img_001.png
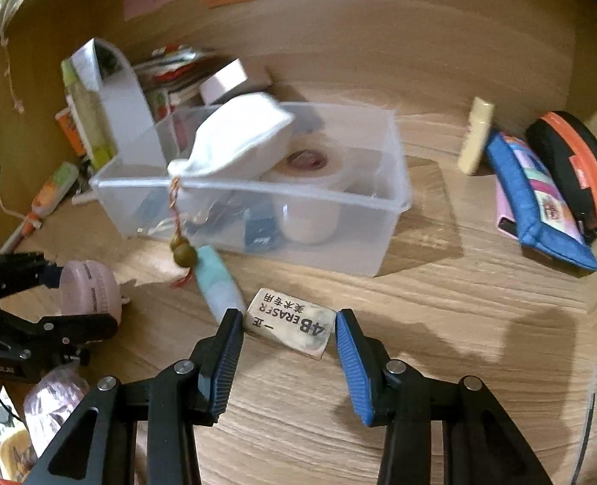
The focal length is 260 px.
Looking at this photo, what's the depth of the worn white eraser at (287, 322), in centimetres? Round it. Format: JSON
{"answer_cm": 11}
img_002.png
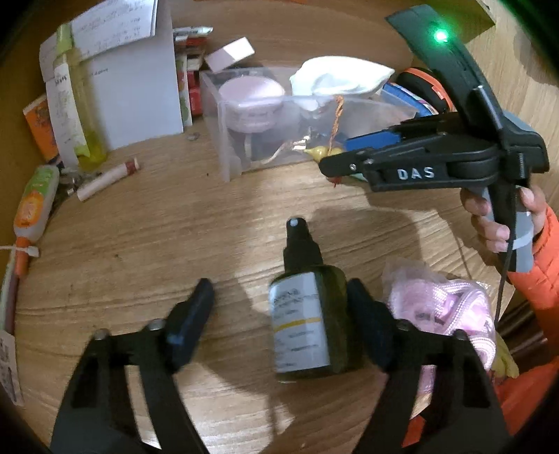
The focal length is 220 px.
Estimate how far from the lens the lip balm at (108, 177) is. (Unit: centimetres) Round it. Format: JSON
{"answer_cm": 17}
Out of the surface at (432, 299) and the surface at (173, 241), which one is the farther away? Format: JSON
{"answer": "surface at (173, 241)"}
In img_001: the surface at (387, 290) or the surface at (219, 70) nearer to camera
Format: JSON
{"answer": "surface at (387, 290)"}
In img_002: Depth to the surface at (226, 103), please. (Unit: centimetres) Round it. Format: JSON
{"answer_cm": 13}
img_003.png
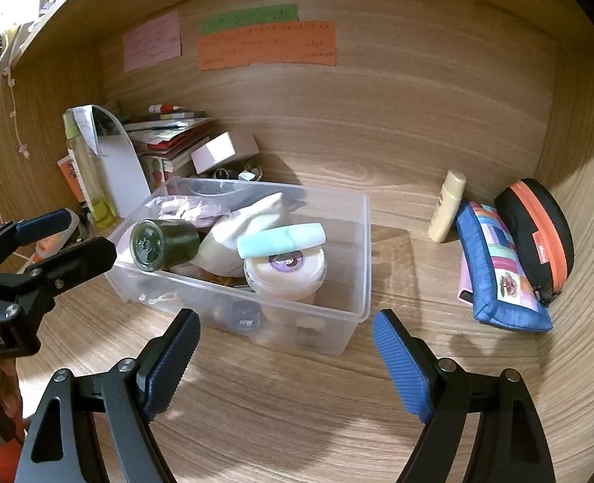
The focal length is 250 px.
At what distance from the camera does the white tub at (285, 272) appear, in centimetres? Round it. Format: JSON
{"answer_cm": 20}
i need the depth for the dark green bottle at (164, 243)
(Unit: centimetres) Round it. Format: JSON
{"answer_cm": 16}
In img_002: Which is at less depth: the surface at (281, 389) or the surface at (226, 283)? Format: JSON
{"answer": "surface at (281, 389)"}
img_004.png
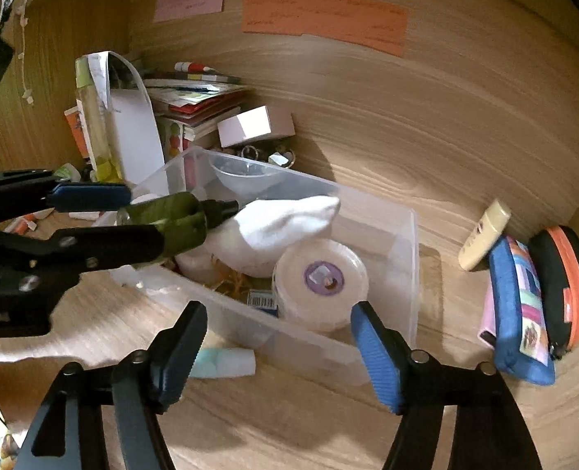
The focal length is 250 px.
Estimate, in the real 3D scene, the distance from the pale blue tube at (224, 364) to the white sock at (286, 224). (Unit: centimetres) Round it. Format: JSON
{"answer_cm": 11}
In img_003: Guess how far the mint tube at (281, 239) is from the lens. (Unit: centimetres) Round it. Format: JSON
{"answer_cm": 20}
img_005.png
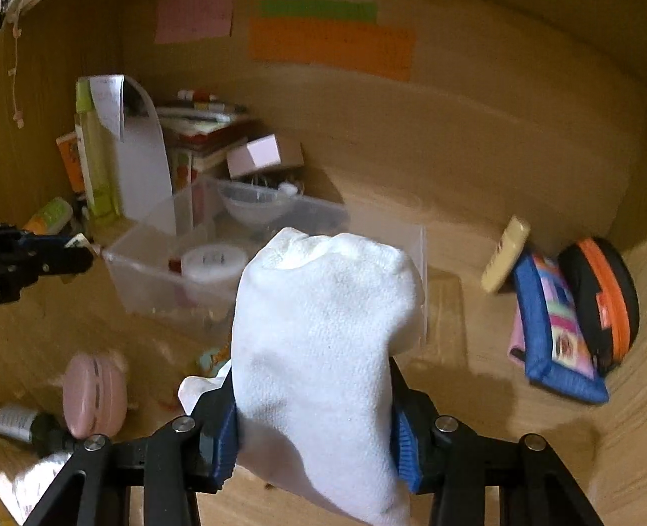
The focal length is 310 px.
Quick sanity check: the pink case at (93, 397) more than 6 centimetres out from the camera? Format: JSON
{"answer": true}
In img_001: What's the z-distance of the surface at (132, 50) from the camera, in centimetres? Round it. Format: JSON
{"answer_cm": 31}
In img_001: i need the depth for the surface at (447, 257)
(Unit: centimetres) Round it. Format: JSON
{"answer_cm": 20}
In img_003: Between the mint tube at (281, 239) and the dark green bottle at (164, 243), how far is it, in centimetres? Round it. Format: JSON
{"answer_cm": 9}
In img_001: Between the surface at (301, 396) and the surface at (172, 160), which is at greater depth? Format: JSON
{"answer": "surface at (172, 160)"}
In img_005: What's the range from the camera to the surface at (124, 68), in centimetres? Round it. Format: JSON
{"answer_cm": 37}
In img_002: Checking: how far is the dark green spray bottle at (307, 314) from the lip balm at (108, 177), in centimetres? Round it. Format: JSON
{"answer_cm": 23}
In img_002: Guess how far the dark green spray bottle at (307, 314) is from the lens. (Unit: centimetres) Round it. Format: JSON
{"answer_cm": 8}
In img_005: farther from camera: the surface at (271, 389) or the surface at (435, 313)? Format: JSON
{"answer": "surface at (435, 313)"}
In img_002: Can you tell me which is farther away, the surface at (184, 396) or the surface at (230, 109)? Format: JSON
{"answer": "surface at (230, 109)"}
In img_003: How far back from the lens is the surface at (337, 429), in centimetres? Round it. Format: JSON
{"answer_cm": 15}
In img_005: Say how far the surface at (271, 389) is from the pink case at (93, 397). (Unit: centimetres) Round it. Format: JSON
{"answer_cm": 14}
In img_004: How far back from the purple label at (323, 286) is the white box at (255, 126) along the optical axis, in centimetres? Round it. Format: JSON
{"answer_cm": 10}
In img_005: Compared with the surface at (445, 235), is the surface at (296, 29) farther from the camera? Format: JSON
{"answer": false}
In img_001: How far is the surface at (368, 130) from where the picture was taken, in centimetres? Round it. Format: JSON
{"answer_cm": 25}
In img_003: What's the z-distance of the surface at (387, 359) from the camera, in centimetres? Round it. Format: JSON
{"answer_cm": 9}
